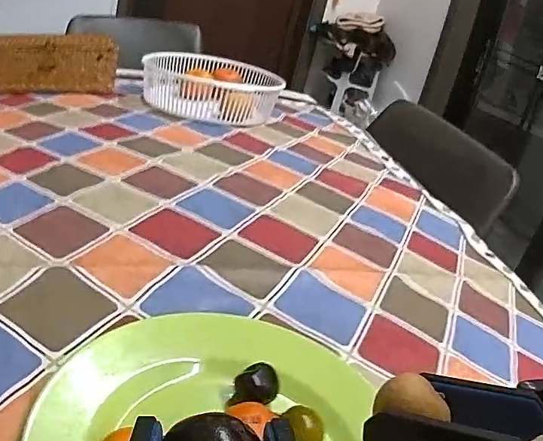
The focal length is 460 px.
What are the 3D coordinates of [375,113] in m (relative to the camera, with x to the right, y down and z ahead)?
(0.504, -0.529, 2.164)

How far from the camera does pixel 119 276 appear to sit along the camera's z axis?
348 millimetres

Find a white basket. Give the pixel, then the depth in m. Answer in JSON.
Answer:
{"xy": [213, 86], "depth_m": 0.741}

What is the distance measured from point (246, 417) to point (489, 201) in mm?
578

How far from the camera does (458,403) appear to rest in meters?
0.145

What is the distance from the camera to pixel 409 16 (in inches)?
78.36

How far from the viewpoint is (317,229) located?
51.1cm

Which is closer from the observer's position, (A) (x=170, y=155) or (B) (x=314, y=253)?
(B) (x=314, y=253)

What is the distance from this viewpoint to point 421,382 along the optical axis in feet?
0.476

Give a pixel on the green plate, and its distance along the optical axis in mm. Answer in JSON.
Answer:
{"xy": [83, 404], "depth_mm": 219}

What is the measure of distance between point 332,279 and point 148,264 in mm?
169

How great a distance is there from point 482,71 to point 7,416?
2.017 meters

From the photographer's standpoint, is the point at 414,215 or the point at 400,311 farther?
the point at 414,215

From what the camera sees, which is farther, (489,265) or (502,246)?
(502,246)

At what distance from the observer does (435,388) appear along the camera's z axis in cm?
15.0

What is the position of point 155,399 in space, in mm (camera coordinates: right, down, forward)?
(-67, 102, 246)

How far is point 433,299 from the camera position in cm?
44.9

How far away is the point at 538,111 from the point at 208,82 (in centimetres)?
135.3

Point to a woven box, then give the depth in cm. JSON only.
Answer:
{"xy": [48, 62], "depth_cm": 72.7}

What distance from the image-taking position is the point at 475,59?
5.749ft
